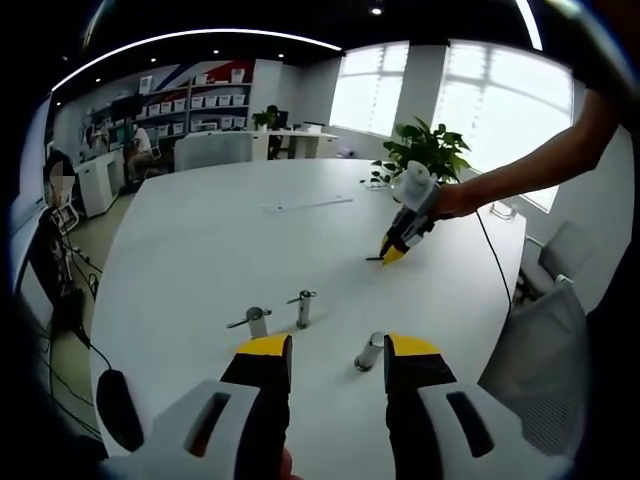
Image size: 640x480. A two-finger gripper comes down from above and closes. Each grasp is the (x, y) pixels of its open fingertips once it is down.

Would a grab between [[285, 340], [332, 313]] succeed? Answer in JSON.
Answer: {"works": false, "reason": "misses"}

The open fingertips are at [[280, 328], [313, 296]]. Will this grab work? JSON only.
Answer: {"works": true}

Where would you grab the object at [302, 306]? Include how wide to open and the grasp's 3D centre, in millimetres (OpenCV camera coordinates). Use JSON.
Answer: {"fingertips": [[276, 303], [325, 315]], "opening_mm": 65, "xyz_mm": [-43, 82, 254]}

